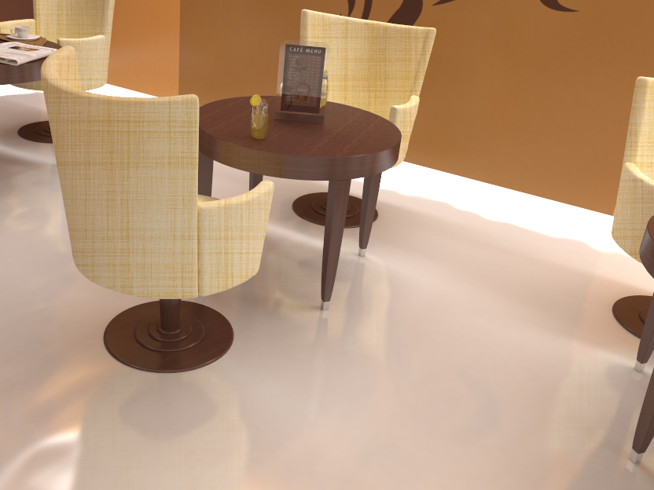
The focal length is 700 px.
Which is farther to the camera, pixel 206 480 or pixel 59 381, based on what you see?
pixel 59 381

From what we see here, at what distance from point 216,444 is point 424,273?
148cm

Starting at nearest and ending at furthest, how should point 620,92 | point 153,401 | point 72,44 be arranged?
point 153,401 → point 620,92 → point 72,44

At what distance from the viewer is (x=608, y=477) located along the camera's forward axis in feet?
7.17

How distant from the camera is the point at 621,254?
372 cm

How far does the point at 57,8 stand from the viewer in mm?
4522

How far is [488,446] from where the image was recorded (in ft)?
7.39

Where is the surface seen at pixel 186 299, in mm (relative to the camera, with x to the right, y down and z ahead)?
(-576, 224, 2850)

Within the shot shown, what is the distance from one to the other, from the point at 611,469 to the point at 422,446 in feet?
1.94

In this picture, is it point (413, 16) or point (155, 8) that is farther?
point (155, 8)

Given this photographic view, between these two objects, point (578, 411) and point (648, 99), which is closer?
point (578, 411)

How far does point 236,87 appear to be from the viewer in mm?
4861

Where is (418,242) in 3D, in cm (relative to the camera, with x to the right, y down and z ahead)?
(47, -2, 359)

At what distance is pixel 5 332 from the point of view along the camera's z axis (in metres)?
2.51

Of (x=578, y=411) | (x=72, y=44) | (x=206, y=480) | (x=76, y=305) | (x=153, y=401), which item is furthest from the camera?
(x=72, y=44)

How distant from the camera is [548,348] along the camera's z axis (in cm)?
282

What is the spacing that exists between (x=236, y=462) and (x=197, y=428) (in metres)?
0.19

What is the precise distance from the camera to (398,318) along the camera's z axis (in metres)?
2.90

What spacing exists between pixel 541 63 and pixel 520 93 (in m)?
0.19

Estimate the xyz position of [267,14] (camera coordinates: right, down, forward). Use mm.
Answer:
(-392, -1522, 4545)

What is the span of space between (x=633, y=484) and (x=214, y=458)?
127cm

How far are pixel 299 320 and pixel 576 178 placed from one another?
2031 millimetres

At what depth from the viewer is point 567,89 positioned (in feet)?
12.5
